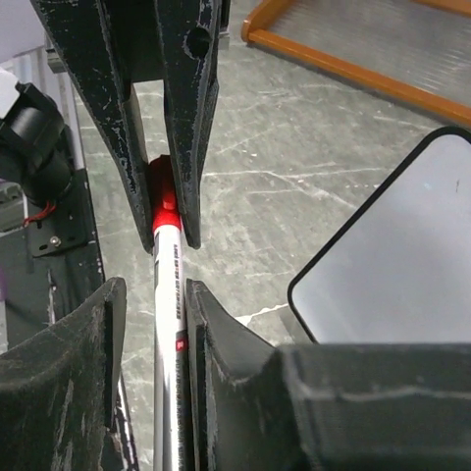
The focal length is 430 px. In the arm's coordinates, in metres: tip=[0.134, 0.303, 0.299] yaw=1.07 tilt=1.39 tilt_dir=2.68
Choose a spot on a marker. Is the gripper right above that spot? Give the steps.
Marker: pixel (172, 383)
Spot straight below the gripper: (156, 287)
Gap right in the image ≈ 0.009 m
Gap up in the image ≈ -0.035 m
Image right, in the arm's axes = (cos(yaw), sin(yaw)) = (cos(1.07), sin(1.07)) = (0.480, 0.877)
Image up, in the arm's axes = (-sin(yaw), cos(yaw)) = (-0.877, 0.480)
Move = gap right × image right + gap up × image up = 0.009 × (0.480, 0.877) + (-0.035) × (-0.877, 0.480) = (0.035, -0.009) m
New position = tip + move = (0.134, 0.303) + (0.035, -0.009) = (0.169, 0.294) m
Length of the move = √(0.035² + (-0.009)²) = 0.036 m
Lined up (within 0.02 m)? 0.036 ≥ 0.02, so no
